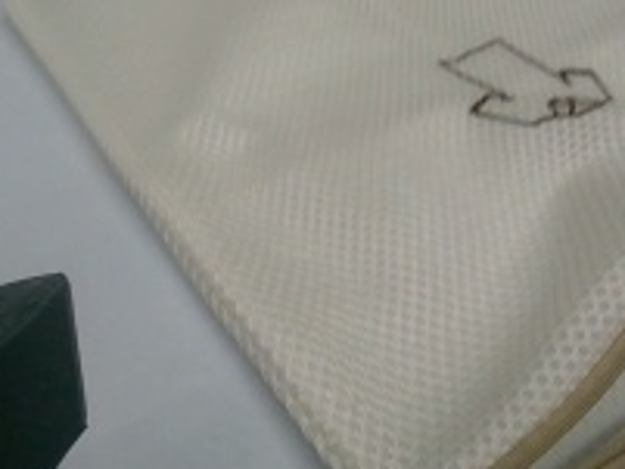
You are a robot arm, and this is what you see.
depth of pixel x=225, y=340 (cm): 19
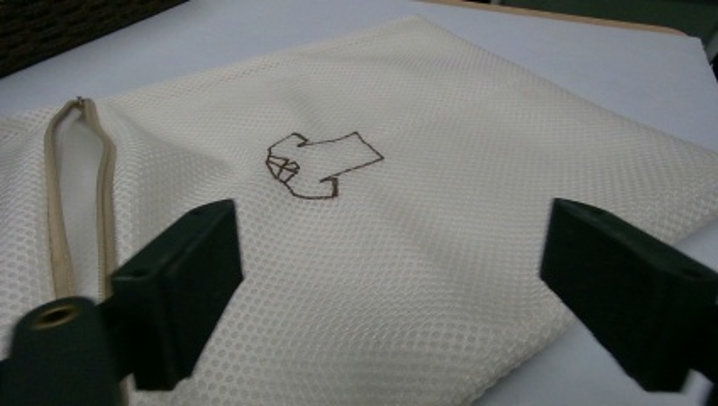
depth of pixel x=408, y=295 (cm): 15
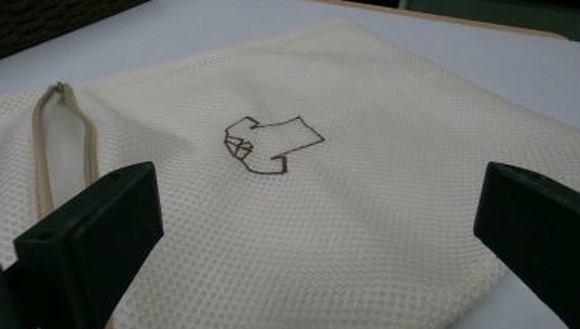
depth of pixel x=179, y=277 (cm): 15
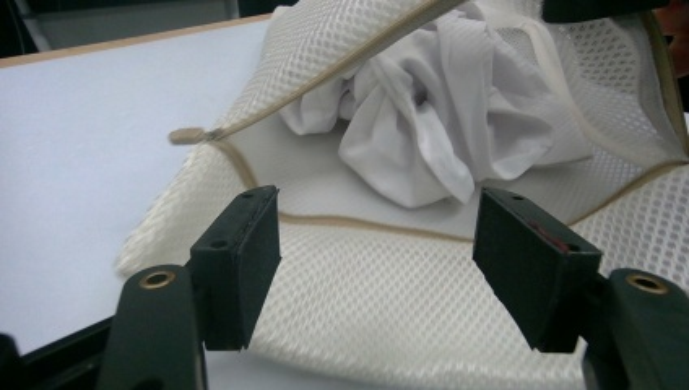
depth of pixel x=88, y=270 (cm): 17
